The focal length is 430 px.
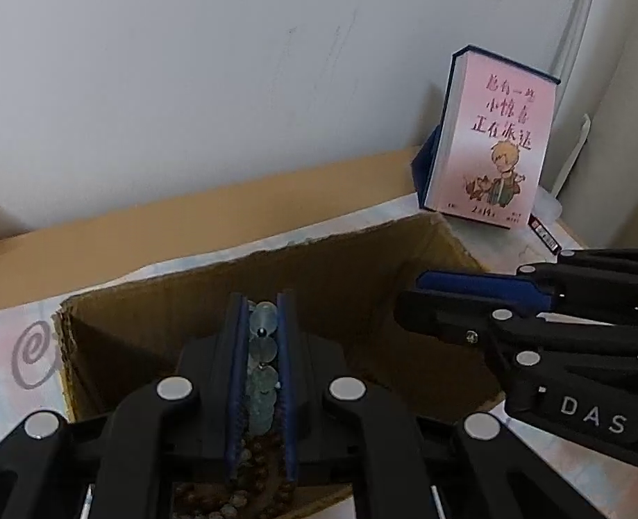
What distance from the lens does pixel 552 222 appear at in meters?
0.432

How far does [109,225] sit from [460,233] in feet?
1.020

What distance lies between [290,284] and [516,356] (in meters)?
0.106

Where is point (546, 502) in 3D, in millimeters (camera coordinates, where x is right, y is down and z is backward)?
(38, 41, -55)

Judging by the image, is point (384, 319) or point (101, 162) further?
point (101, 162)

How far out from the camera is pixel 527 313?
5.20 inches

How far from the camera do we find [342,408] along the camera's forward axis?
0.077 meters

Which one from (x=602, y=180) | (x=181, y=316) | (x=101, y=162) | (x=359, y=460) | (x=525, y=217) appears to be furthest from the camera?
(x=602, y=180)

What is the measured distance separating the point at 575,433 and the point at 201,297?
0.140 meters

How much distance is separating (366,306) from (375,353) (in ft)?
0.148

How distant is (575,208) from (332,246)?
1.751 feet

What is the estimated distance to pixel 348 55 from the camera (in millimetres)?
356

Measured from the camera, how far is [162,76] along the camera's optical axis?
275mm

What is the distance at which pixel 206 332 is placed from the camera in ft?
0.599

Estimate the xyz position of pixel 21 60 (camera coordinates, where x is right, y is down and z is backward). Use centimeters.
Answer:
(-19.1, -12.4, -20.4)

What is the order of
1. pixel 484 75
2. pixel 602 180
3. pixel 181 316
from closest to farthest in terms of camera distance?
pixel 181 316 < pixel 484 75 < pixel 602 180

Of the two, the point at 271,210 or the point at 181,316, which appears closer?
the point at 181,316

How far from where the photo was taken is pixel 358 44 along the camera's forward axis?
0.352 metres

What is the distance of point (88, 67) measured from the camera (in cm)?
23.8

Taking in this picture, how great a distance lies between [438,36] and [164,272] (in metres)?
0.358

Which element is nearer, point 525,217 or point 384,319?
point 384,319

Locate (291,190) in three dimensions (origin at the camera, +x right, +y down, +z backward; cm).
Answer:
(-2.4, -6.3, -38.5)

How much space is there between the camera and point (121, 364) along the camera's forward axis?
0.167 meters
